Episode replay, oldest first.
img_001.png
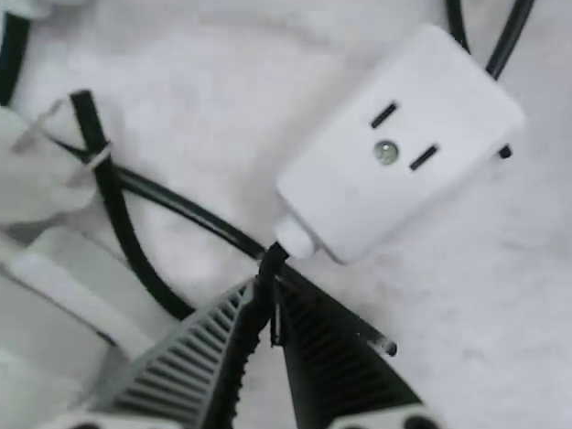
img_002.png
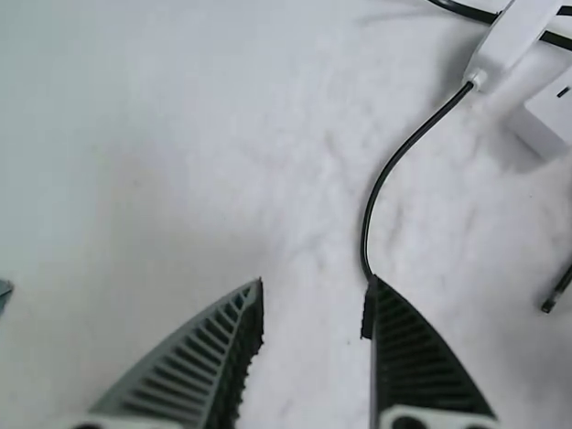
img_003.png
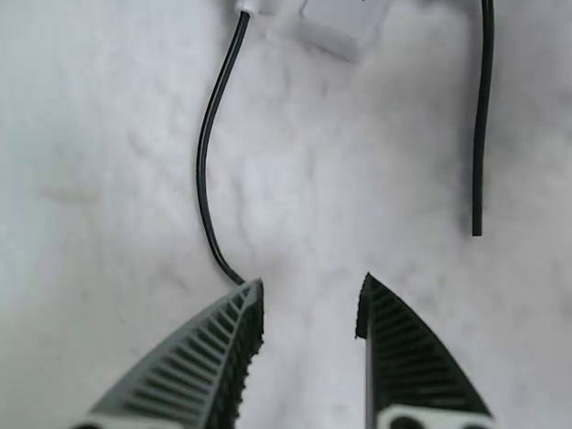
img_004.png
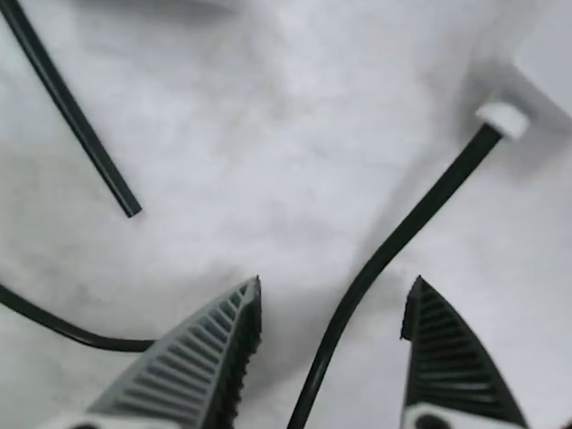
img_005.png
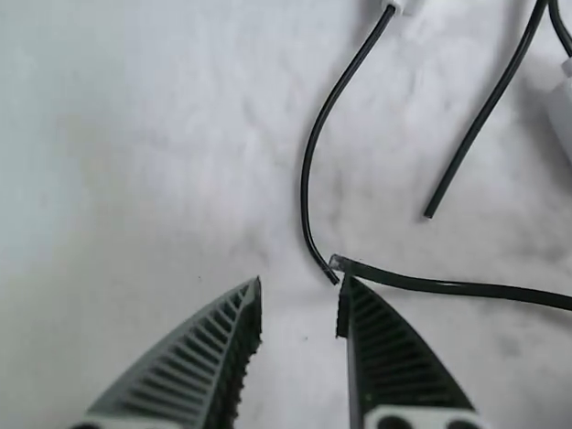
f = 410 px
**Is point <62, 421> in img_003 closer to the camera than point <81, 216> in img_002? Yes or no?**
yes

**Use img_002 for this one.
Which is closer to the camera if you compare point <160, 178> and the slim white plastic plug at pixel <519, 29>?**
the slim white plastic plug at pixel <519, 29>

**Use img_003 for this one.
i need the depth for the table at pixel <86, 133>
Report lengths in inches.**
7.7 inches

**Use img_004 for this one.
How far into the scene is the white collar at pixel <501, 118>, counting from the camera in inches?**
3.9 inches

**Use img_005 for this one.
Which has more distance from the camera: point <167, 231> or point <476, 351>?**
point <167, 231>

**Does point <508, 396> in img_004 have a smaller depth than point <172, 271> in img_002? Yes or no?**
yes

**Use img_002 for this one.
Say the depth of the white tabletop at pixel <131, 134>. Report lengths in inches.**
9.6 inches

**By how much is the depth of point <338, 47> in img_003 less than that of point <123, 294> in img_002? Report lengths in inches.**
1.6 inches

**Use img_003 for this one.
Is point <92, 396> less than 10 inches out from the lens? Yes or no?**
yes

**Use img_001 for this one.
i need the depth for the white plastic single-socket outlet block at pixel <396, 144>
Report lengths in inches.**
3.7 inches

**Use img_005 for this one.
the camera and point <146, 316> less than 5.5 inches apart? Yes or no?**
no

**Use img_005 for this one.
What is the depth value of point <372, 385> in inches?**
3.4 inches

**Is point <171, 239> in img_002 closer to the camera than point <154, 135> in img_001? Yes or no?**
no

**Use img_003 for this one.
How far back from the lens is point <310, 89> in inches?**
7.1 inches

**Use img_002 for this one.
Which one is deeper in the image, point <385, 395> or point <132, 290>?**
point <132, 290>

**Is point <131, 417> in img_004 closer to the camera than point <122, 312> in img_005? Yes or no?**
yes

